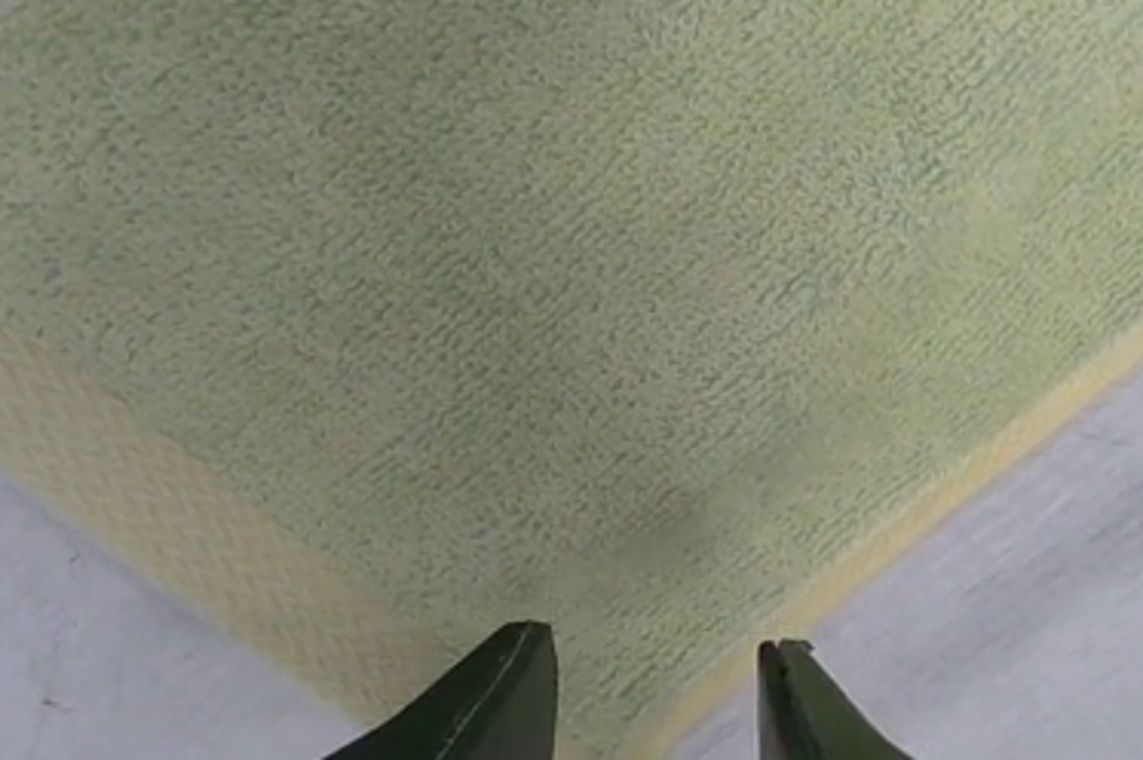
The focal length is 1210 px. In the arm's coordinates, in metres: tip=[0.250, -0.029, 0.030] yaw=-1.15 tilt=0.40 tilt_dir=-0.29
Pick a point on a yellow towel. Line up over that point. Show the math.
Yellow towel: pixel (448, 203)
Spot straight below the gripper: (620, 571)
Offset right in the picture ≈ -0.017 m
Offset up in the picture ≈ 0.053 m
Picture right, in the arm's axes = (cos(yaw), sin(yaw)) = (cos(-1.15), sin(-1.15)) = (0.408, -0.913)
Picture up, in the arm's axes = (-sin(yaw), cos(yaw)) = (0.913, 0.408)
Move = offset right × picture right + offset up × picture up = -0.017 × (0.408, -0.913) + 0.053 × (0.913, 0.408) = (0.041, 0.037) m
Goal = tip + move = (0.250, -0.029) + (0.041, 0.037) = (0.291, 0.008) m
Length of the move = √(0.041² + 0.037²) = 0.055 m
Already lined up (within 0.02 m)? 0.055 ≥ 0.02, so no
